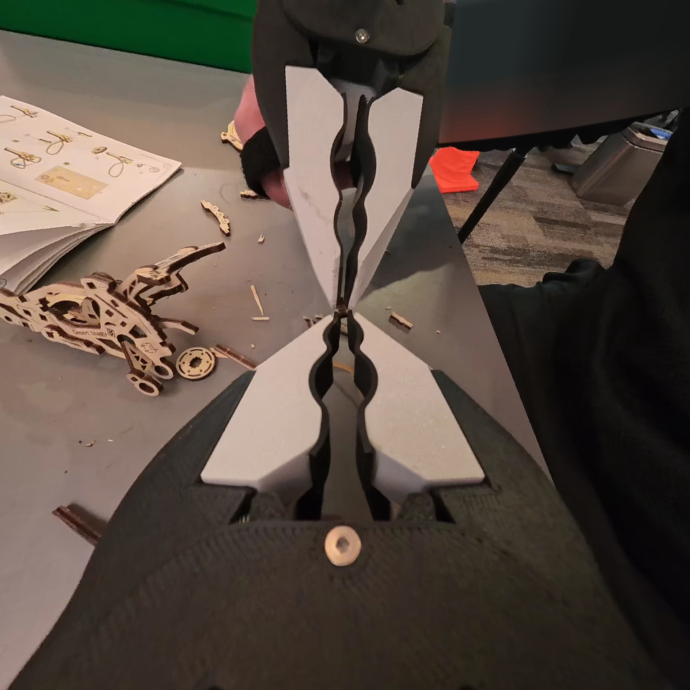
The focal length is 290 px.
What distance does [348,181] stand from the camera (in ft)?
0.61

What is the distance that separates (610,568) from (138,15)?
62.8 centimetres

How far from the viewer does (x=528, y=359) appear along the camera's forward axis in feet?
0.81

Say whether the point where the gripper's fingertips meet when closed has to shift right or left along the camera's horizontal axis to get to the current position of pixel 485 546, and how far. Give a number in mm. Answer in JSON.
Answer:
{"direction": "right", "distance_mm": 24}

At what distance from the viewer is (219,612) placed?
42 millimetres

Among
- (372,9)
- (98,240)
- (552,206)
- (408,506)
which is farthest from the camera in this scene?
(552,206)

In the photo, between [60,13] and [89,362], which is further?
[60,13]

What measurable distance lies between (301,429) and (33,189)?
11.25 inches

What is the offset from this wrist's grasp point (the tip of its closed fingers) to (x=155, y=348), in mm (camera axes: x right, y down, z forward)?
(-101, 17, 1)

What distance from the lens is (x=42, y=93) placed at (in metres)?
0.27

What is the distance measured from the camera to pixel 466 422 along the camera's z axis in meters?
0.08

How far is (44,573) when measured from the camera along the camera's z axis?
12.0 centimetres

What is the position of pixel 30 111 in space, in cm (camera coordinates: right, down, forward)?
(-26.9, -20.0, 24.8)

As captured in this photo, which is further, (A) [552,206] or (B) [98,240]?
(A) [552,206]

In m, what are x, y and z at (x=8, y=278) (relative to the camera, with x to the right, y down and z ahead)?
(-0.193, -0.038, 0.166)

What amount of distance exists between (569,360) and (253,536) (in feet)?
0.85

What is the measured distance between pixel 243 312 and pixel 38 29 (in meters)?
0.42

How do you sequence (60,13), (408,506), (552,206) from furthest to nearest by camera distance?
(552,206), (60,13), (408,506)

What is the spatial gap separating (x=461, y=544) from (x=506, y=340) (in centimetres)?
25.0

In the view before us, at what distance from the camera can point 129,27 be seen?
0.32 metres

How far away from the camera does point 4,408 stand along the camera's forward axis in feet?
0.48

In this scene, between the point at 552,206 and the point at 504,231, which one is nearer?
the point at 504,231

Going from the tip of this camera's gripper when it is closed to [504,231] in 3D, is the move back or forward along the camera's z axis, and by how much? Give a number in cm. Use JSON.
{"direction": "forward", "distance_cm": 142.9}

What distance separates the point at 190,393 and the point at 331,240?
0.12 m

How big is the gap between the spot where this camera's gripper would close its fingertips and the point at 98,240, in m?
0.19

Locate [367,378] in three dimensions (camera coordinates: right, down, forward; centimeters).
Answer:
(0.8, 1.1, 9.8)

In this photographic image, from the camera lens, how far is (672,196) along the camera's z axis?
0.18 metres
